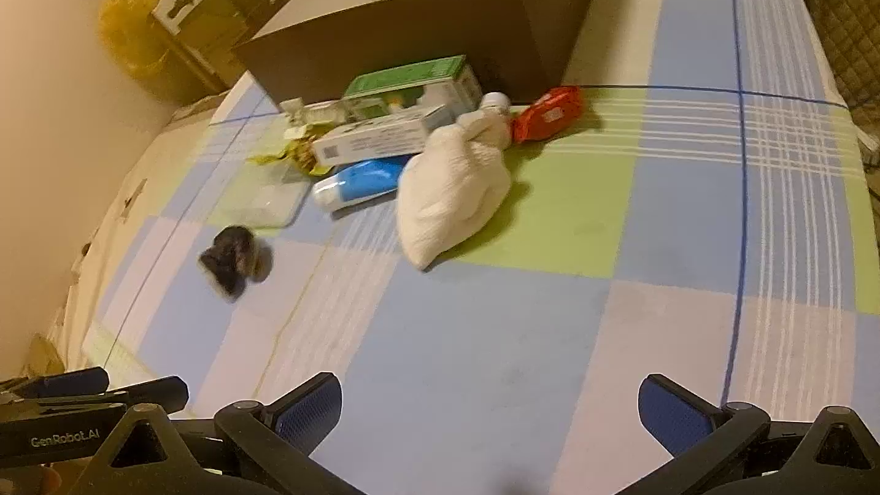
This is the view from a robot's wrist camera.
Of the white pouch and the red packet, which is smaller once you account for perspective? the red packet
Relative to where the small bottle is in the frame, is the white pouch up or down? down
With the white pouch as the reference, is the red packet down or up on screen? up
